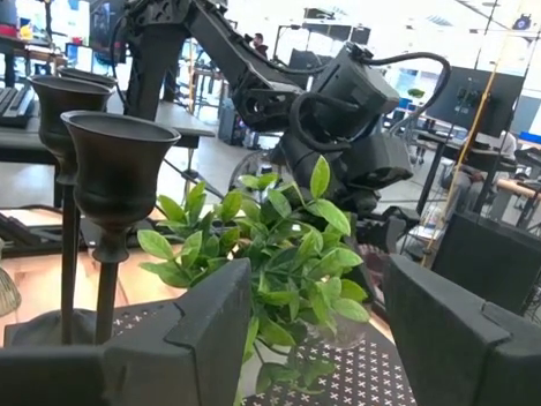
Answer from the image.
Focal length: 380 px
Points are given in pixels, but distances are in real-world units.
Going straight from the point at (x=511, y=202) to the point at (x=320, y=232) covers 3.03 m.
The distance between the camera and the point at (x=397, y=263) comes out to 0.10 m.
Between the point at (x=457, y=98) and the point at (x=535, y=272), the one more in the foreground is the point at (x=535, y=272).
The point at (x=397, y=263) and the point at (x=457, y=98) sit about 3.07 m from each other.
